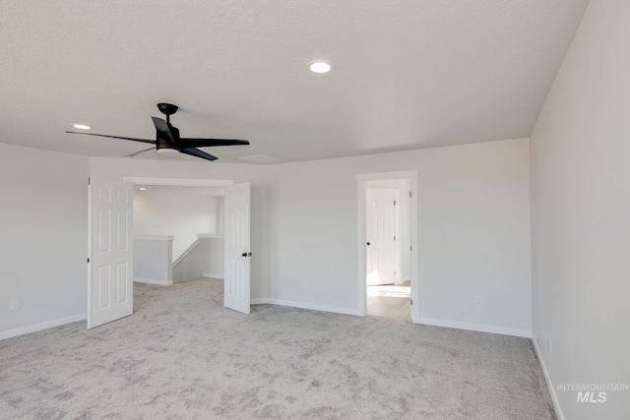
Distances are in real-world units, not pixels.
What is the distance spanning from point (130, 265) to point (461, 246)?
15.3 ft

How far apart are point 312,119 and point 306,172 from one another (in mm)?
2125

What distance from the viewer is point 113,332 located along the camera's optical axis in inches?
159

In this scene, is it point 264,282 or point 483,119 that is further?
point 264,282

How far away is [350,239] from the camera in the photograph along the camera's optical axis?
483cm

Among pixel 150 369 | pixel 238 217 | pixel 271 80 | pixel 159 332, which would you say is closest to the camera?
pixel 271 80

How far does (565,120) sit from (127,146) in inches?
172

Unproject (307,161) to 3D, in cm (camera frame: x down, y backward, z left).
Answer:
(-76, -512, 12)

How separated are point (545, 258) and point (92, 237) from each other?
203 inches

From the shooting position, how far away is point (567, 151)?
77.7 inches

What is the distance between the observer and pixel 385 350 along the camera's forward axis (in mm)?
3455

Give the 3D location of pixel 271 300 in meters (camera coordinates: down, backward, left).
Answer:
(1.50, -5.41, 0.73)

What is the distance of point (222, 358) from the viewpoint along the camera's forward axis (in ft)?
10.7

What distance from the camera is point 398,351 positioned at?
135 inches

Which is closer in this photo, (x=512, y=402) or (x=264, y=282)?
(x=512, y=402)

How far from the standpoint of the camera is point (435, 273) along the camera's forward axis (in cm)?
429

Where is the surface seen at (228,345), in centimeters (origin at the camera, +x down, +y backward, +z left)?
(150, -361, 95)

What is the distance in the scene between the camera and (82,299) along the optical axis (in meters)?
4.67

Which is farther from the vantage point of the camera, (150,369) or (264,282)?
(264,282)

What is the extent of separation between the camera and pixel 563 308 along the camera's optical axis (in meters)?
2.12

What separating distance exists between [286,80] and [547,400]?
304 centimetres

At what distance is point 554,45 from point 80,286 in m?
5.82

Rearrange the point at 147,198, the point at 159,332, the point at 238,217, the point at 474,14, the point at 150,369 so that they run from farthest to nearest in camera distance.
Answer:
the point at 147,198
the point at 238,217
the point at 159,332
the point at 150,369
the point at 474,14
